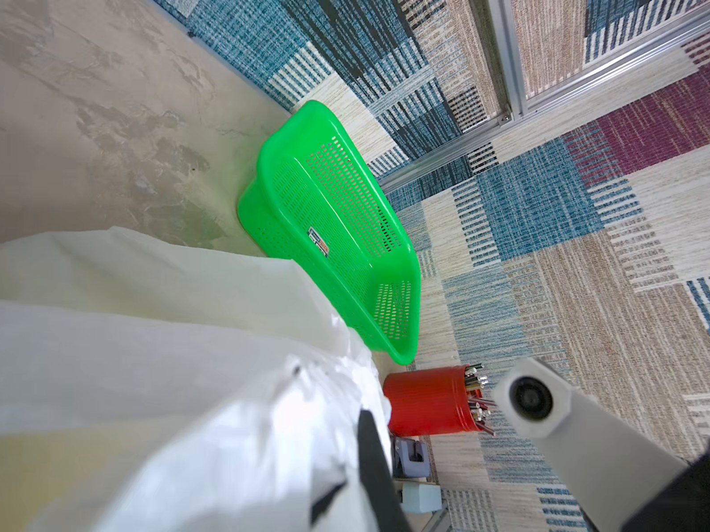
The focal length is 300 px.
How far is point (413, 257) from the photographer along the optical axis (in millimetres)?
625

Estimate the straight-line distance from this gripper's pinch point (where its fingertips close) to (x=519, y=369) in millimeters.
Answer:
119

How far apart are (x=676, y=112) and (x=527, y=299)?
1.334 ft

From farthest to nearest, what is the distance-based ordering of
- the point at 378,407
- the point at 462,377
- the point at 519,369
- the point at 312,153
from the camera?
the point at 312,153
the point at 462,377
the point at 519,369
the point at 378,407

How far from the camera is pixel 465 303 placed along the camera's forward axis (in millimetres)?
704

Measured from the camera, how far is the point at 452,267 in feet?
2.412

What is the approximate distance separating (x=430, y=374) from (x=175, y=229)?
1.460 feet

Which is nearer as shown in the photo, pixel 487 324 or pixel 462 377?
pixel 462 377

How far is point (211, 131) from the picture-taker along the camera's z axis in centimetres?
40.1

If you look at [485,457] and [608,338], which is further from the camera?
[485,457]

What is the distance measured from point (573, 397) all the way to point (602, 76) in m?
0.726

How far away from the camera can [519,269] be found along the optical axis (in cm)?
64.2

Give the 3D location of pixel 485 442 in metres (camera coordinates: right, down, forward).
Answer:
(0.274, 0.348, 0.629)

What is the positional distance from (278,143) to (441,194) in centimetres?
53.4

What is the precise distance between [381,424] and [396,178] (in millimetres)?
799

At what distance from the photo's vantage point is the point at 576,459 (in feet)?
0.476

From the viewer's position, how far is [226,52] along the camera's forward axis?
1.603ft

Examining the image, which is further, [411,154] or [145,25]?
[411,154]

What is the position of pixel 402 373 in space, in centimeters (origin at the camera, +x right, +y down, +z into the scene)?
(9.1, 19.3, 57.4)

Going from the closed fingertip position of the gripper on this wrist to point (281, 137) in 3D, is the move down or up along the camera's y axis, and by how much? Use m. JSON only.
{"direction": "up", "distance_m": 0.194}

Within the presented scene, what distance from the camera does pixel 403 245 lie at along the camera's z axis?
62.1 cm

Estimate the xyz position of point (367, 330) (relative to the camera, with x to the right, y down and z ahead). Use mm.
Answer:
(17, 86, 427)

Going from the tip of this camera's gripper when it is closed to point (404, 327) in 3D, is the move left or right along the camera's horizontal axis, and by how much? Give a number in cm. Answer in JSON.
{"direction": "right", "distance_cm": 8.6}

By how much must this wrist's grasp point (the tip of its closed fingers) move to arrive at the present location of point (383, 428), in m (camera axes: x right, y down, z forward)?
(0.009, 0.008, 0.015)

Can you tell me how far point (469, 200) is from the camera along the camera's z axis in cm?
73.1

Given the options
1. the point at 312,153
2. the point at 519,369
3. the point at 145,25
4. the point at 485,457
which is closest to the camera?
the point at 519,369

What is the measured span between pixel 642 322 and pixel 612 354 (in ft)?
0.233
